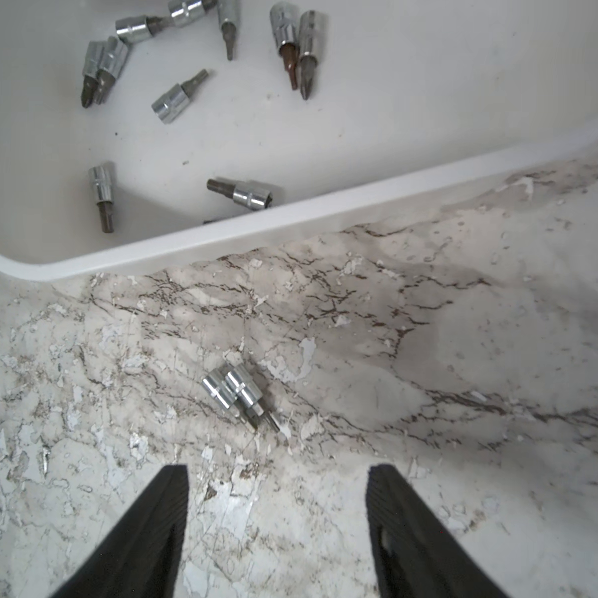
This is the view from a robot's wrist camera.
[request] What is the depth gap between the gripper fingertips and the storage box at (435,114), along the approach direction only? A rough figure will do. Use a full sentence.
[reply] The fingertips would come level with the storage box at (435,114) after a forward move of 11 centimetres.
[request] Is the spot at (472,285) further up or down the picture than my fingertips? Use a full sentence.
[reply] The spot at (472,285) is further up in the picture.
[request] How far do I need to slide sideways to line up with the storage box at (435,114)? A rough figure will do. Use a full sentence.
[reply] The left-right offset of the storage box at (435,114) with respect to the end effector is 7 centimetres to the right.
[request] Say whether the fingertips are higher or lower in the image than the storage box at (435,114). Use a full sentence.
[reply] The fingertips are lower in the image.
